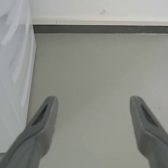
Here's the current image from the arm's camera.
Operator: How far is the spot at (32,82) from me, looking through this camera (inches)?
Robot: Approximately 26.9 in.
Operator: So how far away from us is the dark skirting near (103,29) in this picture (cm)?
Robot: Approximately 89.8 cm.
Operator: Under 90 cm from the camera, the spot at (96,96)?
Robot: Yes.
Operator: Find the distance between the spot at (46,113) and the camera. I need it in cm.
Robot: Approximately 9.7 cm.
